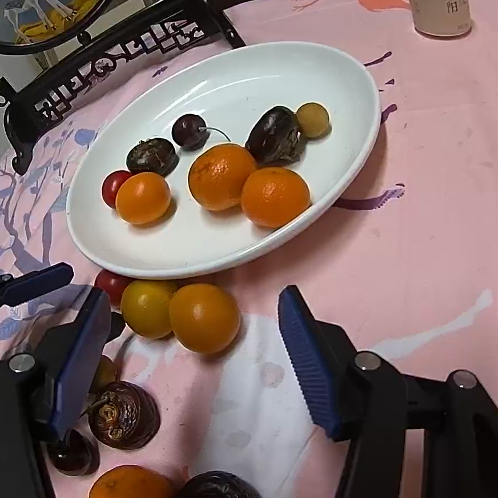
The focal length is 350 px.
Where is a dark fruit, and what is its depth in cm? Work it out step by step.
Location: (155, 155)
Opposite edges: (128, 153), (177, 159)
Size in pixels = √((177 - 128)² + (159 - 153)²) = 49 px
True size ≈ 4.0 cm
Distance from the camera = focal length · true size / size in pixels = 350 · 4.0 / 49 = 28.6 cm
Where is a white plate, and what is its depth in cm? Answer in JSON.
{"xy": [231, 88], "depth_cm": 33.0}
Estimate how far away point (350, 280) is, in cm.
16.8
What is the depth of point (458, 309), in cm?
12.5
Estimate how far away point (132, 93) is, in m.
0.476
